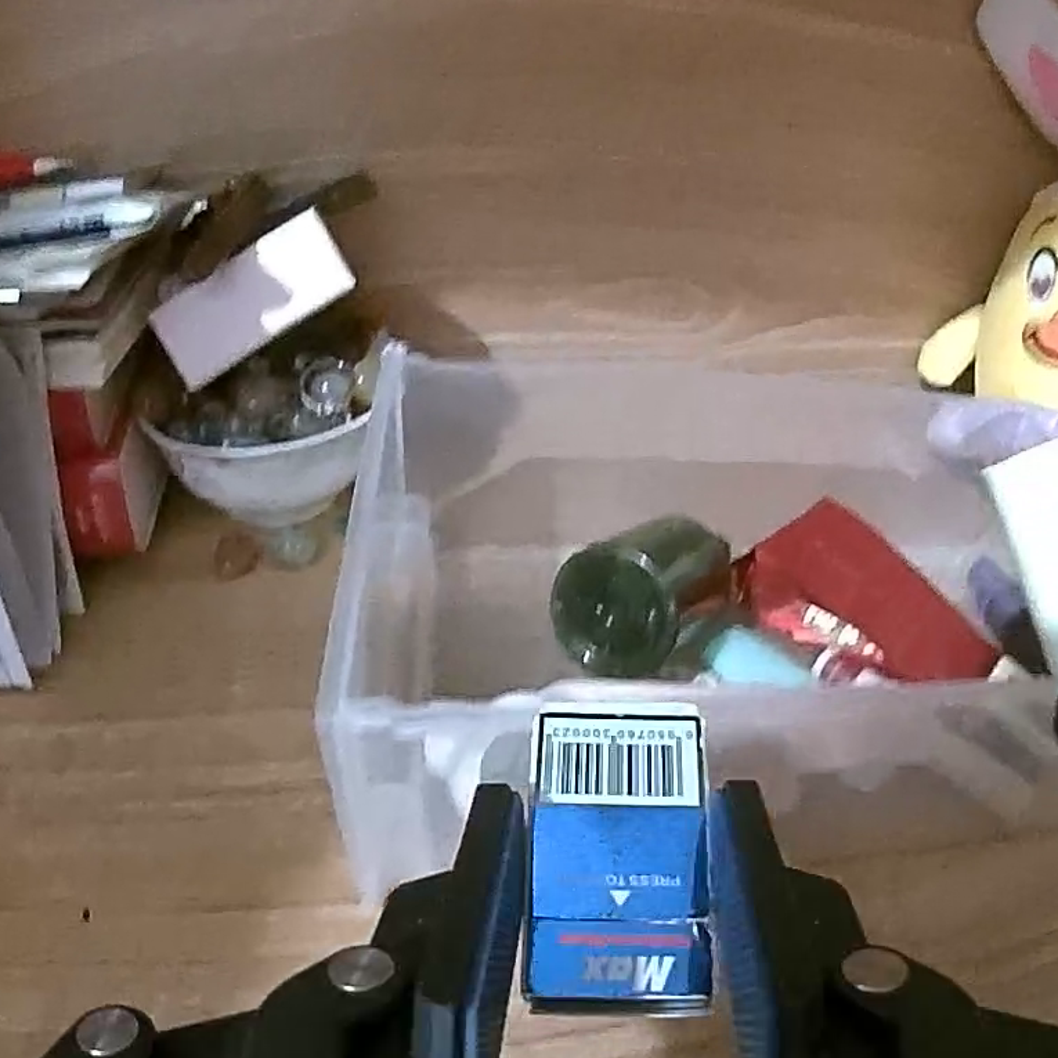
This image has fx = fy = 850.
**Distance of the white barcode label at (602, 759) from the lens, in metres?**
roughly 0.129m

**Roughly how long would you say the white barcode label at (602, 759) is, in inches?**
roughly 1.0in

